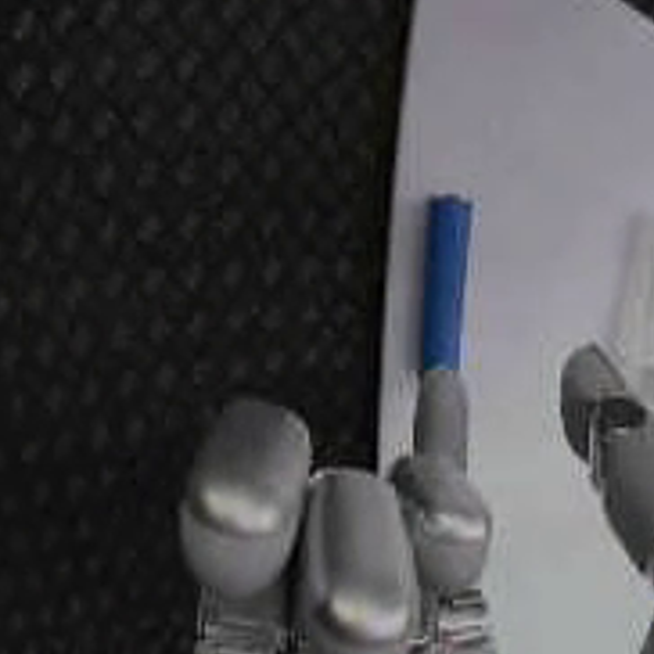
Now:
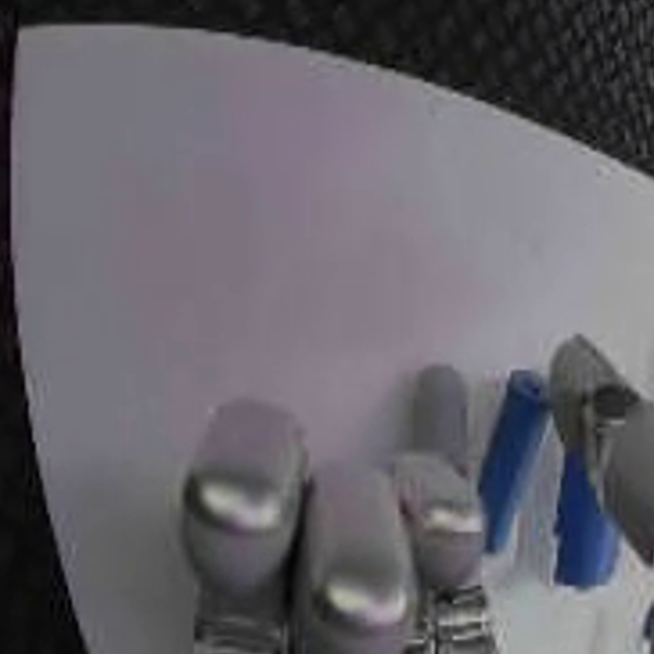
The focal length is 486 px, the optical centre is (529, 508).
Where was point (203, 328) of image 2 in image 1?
[494, 137]
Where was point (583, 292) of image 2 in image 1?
out of view
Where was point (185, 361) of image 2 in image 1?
[480, 153]
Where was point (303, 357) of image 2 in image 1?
[546, 178]
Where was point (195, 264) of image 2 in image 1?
[496, 97]
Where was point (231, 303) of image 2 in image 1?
[512, 128]
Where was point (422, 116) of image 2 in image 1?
[627, 48]
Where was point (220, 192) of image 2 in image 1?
[515, 59]
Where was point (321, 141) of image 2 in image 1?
[571, 48]
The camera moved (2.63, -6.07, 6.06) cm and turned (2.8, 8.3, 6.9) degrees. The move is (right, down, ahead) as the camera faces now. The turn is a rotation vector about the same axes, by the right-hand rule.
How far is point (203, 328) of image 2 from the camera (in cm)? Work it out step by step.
Same point in image 1: (494, 137)
Lens distortion: too large to triangulate
Estimated depth ≈ 9.1 cm
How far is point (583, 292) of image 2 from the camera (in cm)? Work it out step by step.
Same point in image 1: out of view, so can't triangulate
Estimated depth ≈ 17.7 cm
